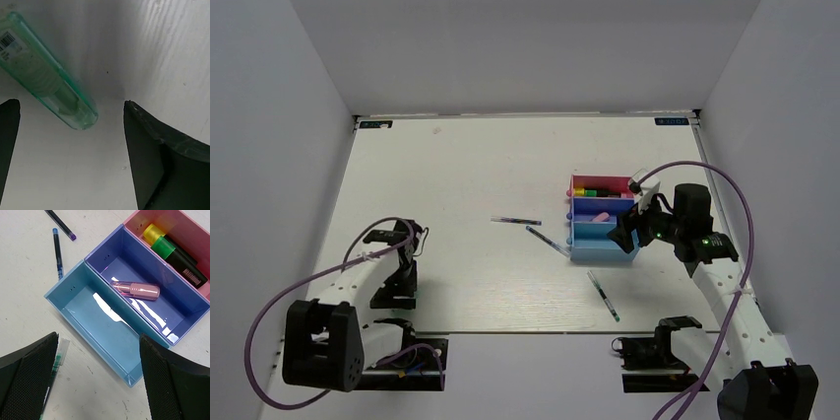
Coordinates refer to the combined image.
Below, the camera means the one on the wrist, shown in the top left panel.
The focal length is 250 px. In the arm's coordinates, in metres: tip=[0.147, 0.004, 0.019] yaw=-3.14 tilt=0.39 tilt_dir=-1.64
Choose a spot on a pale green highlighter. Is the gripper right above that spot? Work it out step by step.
Pale green highlighter: at (37, 71)
Going straight down, the gripper lands at: (70, 104)
Offset right in the image: about -0.018 m
Offset up in the image: about 0.023 m
Image right, in the arm's axes = (cos(yaw), sin(yaw)) = (cos(-3.14), sin(-3.14)) = (-1.000, -0.002)
Image up, in the arm's axes = (-sin(yaw), cos(yaw)) = (0.002, -1.000)
Move = offset right * image right + offset up * image up = -0.018 * (-1.000, -0.002) + 0.023 * (0.002, -1.000) = (0.018, -0.023) m
Target = tip + move = (0.147, 0.004) + (0.018, -0.023) = (0.165, -0.019) m
Distance to move = sqrt(0.018^2 + (-0.023)^2) = 0.029 m
Lined up (within 0.02 m)? 0.029 >= 0.02, so no
